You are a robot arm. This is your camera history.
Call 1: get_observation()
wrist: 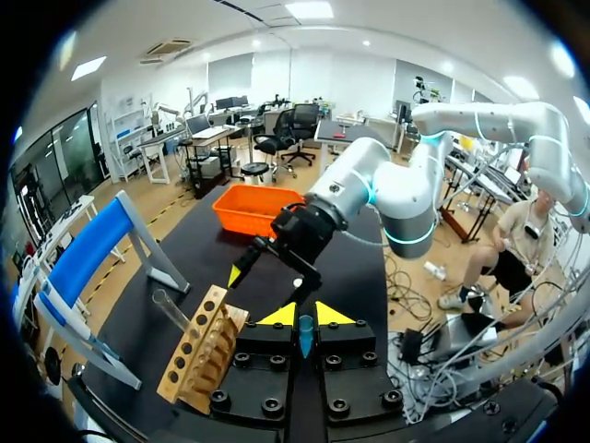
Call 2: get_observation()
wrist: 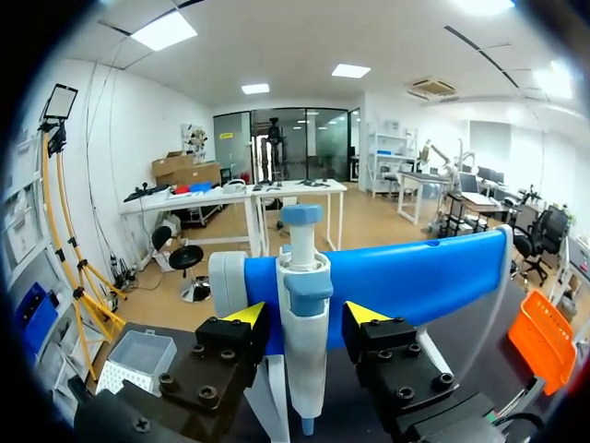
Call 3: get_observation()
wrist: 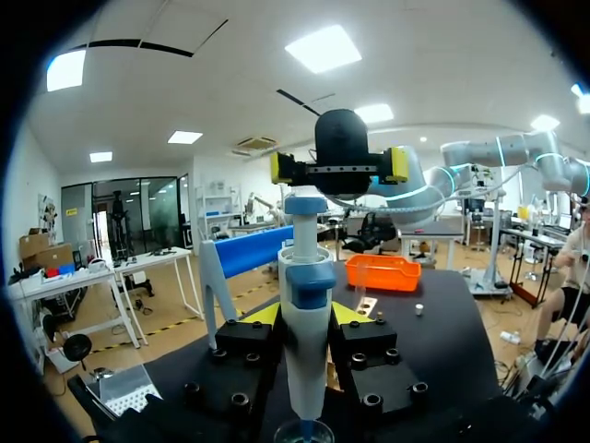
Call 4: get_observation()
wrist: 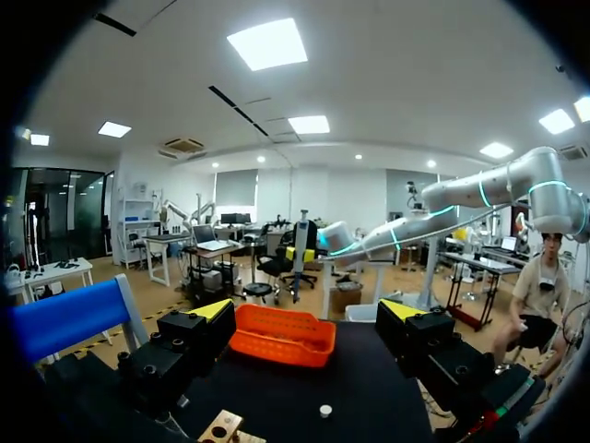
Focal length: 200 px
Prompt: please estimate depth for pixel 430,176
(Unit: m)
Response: 4.69

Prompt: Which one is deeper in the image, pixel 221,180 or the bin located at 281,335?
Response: pixel 221,180

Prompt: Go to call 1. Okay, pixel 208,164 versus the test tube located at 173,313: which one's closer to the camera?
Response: test tube located at 173,313

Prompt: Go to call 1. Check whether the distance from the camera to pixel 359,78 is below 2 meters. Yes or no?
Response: no

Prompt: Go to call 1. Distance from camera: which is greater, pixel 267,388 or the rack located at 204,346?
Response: rack located at 204,346

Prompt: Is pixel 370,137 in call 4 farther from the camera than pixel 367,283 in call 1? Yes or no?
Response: yes

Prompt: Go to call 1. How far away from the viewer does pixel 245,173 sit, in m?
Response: 1.93

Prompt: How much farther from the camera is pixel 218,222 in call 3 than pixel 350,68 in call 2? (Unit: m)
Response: 2.30

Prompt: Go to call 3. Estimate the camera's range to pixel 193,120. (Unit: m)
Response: 2.43

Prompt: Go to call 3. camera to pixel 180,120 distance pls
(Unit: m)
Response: 2.30

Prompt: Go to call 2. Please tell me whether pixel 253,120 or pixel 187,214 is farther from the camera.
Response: pixel 253,120

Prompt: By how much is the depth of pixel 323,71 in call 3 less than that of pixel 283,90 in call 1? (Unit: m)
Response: 2.49

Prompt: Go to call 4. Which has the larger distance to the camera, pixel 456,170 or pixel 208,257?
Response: pixel 456,170

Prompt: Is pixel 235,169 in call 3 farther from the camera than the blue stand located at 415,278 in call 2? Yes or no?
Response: yes

